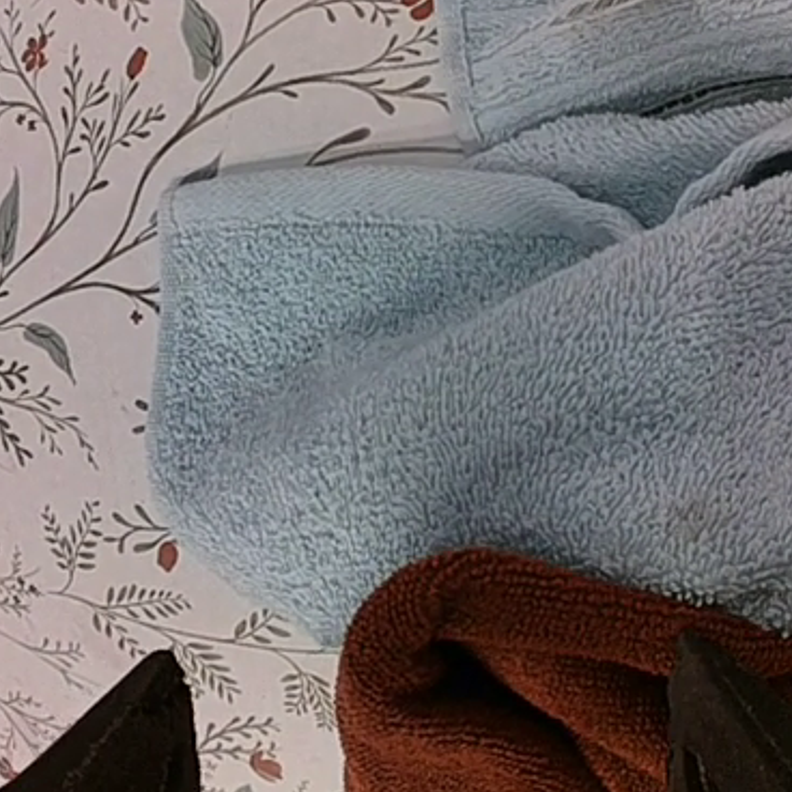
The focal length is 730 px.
A puck slides from the rust-red towel located at (569, 683) horizontally toward the left border of the image. Will it go over the image's central vertical line? Yes
Suppose the photo fades out column by column, beginning on the left. Is the rust-red towel located at (569, 683) gone before the middle of the picture? No
Turning the picture 90 degrees anticlockwise into portrait, which half would hold the light blue towel located at (655, 362), the bottom or top? Top
